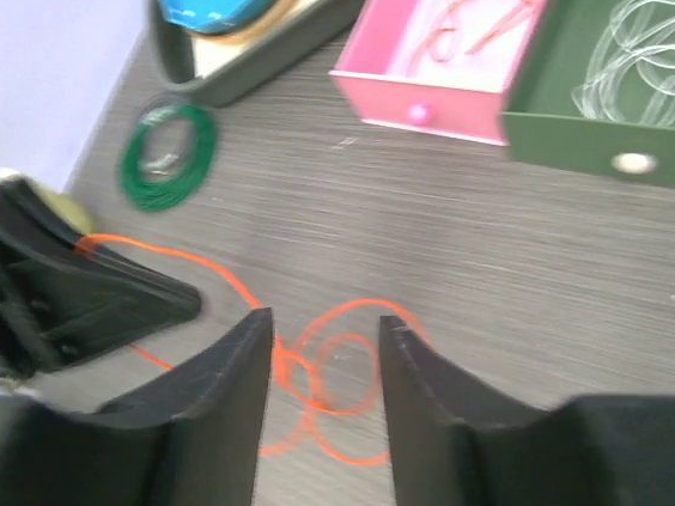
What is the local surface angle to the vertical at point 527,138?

approximately 1 degree

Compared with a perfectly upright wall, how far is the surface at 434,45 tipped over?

approximately 90 degrees

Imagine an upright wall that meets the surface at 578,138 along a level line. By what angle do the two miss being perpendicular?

approximately 89 degrees

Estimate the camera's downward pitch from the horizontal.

approximately 57 degrees

